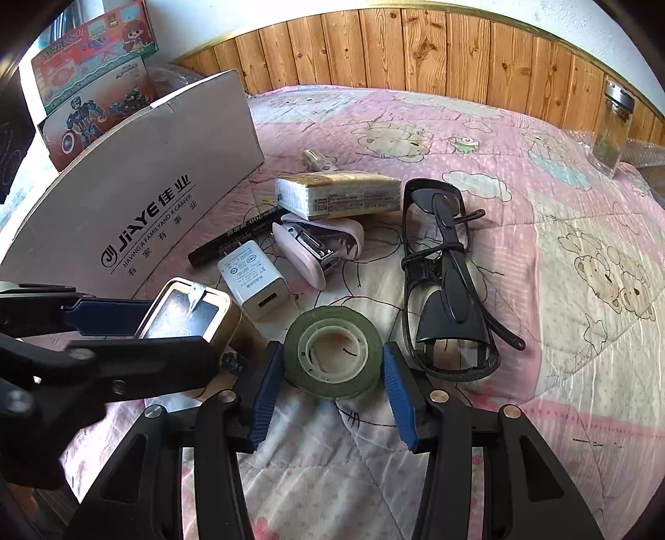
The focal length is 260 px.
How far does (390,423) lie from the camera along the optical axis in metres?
0.10

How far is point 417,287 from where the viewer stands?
14.5 cm

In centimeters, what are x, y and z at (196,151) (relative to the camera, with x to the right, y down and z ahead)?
(-12.1, -11.6, 18.4)

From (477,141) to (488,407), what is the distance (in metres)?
0.31

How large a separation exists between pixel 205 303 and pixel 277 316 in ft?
0.18

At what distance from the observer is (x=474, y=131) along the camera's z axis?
280 mm

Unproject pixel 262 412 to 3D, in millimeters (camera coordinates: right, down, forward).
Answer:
(-24, 45, 78)

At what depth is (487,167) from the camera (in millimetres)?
219

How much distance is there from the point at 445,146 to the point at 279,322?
0.27 meters

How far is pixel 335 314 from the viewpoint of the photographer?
0.423ft

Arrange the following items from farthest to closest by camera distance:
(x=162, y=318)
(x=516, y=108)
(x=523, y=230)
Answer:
(x=516, y=108)
(x=523, y=230)
(x=162, y=318)

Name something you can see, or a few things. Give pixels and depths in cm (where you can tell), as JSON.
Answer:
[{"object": "bed", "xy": [540, 174], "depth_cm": 20.9}, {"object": "tape roll", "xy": [332, 351], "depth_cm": 13.0}, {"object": "toy carton", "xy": [92, 75]}]

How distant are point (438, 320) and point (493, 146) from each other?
0.947ft

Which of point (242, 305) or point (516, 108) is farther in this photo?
point (516, 108)

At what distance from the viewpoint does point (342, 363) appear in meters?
0.12

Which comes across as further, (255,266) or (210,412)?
(255,266)

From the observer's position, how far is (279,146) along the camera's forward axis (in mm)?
292

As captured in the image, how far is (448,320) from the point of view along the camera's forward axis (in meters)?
0.11
